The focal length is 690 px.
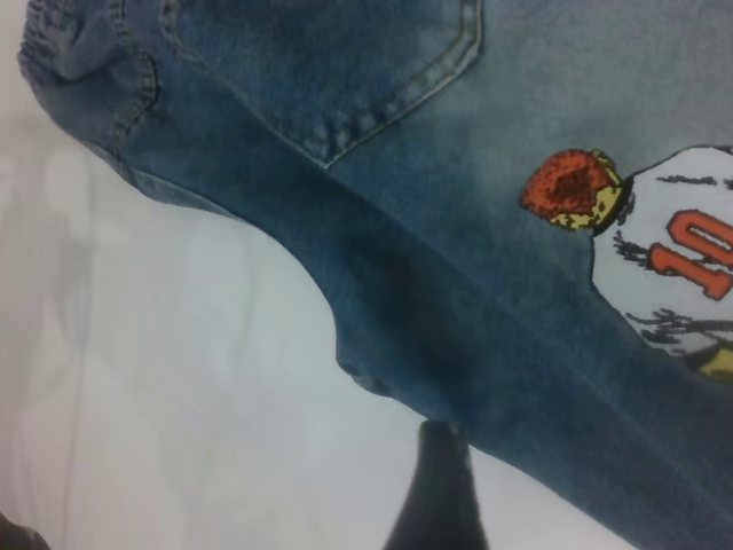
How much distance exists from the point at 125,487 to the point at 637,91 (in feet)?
1.16

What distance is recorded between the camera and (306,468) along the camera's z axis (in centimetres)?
31.2

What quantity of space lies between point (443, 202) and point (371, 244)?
36 millimetres

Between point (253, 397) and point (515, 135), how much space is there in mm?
182

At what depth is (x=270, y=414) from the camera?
0.33m

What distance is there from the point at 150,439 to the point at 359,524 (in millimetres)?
156

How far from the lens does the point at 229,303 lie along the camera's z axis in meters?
0.34

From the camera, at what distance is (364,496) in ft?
0.95

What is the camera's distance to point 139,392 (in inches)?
15.67

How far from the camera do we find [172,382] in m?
0.38

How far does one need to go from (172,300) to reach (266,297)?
2.95 inches

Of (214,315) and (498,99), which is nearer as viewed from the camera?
(498,99)

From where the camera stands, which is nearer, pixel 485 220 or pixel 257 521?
pixel 485 220

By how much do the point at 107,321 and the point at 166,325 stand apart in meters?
0.06

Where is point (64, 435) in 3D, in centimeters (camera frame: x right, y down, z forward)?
(-19.1, 10.1, 45.6)

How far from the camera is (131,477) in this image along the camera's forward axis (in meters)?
0.41

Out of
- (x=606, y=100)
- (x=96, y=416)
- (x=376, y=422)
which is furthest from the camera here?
(x=96, y=416)

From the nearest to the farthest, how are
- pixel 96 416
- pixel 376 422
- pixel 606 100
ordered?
pixel 606 100 < pixel 376 422 < pixel 96 416

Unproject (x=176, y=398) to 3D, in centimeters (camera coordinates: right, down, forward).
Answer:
(-9.8, 6.3, 37.6)

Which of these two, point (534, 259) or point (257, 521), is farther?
point (257, 521)

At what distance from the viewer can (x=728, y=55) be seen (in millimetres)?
180

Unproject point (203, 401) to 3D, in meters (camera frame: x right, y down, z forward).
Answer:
(-0.081, 0.062, 0.360)

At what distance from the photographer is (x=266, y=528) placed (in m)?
0.34
